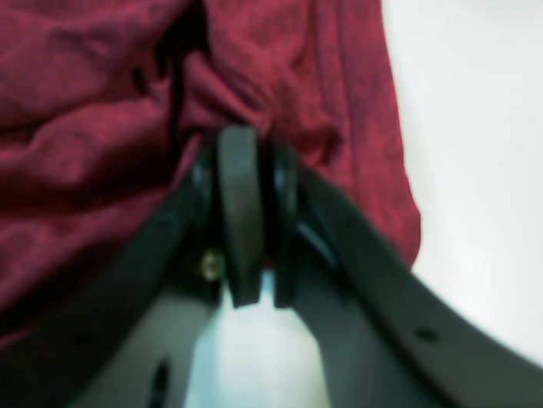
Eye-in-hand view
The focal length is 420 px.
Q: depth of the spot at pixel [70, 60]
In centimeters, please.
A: It's roughly 12.4 centimeters from the lens.
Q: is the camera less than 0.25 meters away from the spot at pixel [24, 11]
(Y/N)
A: Y
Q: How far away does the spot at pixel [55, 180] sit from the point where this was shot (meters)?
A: Estimated at 0.117 meters.
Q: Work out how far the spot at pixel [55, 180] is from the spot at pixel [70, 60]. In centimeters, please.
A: Estimated: 3.8 centimeters.
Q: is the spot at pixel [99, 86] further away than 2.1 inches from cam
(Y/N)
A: Y
